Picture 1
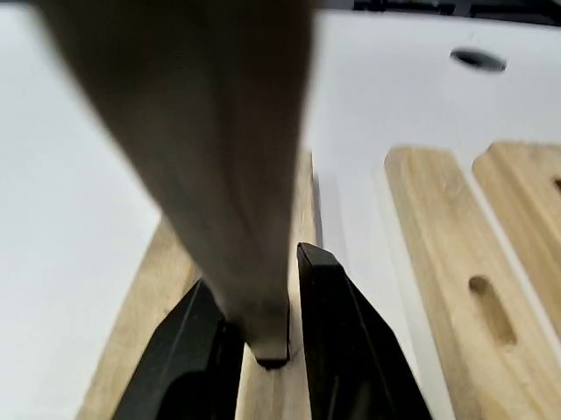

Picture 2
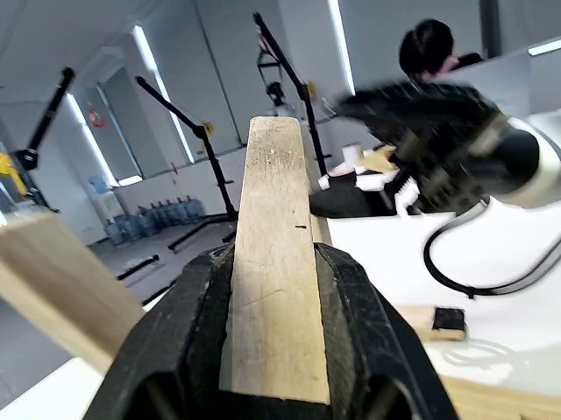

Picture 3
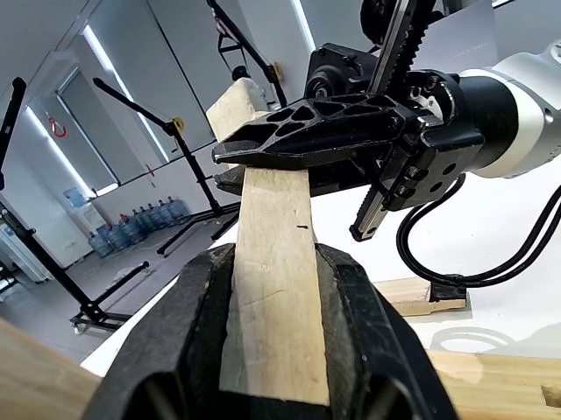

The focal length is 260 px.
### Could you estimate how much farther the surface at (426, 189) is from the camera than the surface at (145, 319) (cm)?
6.8 centimetres

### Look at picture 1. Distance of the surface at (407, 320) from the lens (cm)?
13.7 centimetres

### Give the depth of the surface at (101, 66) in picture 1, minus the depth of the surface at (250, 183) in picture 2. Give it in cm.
-9.2 centimetres

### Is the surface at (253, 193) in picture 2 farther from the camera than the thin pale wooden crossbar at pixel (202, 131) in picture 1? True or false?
True

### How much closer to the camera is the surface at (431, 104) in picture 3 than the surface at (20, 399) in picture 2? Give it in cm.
23.4 centimetres

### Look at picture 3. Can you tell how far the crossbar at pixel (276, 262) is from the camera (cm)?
9.0 centimetres

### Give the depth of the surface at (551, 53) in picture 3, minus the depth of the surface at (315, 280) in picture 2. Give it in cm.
6.6 centimetres

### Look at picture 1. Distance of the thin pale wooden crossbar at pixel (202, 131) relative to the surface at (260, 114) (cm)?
0.8 centimetres

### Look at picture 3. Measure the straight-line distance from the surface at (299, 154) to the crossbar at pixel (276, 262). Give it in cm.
4.7 centimetres

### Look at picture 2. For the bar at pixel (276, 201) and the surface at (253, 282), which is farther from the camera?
The bar at pixel (276, 201)

